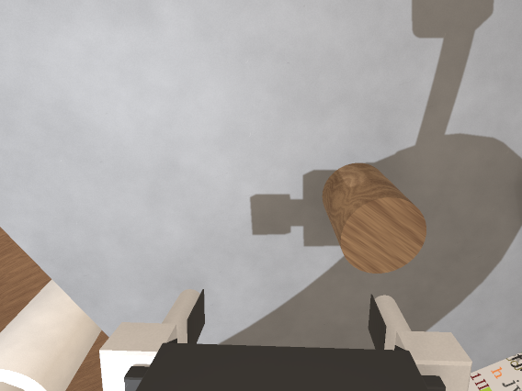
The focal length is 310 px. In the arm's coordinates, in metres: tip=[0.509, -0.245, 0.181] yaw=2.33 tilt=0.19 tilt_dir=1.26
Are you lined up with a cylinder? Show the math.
Cylinder: pixel (372, 219)
Where the gripper would land: (278, 215)
Offset right in the image ~ 0.056 m
Offset up in the image ~ 0.033 m
Image right, in the arm's axes = (cos(yaw), sin(yaw)) = (cos(2.33), sin(2.33)) = (-0.688, 0.725)
Image up, in the arm's axes = (-sin(yaw), cos(yaw)) = (-0.725, -0.688)
Move = offset right * image right + offset up * image up = 0.056 * (-0.688, 0.725) + 0.033 * (-0.725, -0.688) = (-0.062, 0.018) m
Goal = tip + move = (0.509, -0.245) + (-0.062, 0.018) = (0.447, -0.227) m
Distance to move = sqrt((-0.062)**2 + 0.018**2) = 0.065 m
Lined up (within 0.02 m)? 0.065 >= 0.02, so no
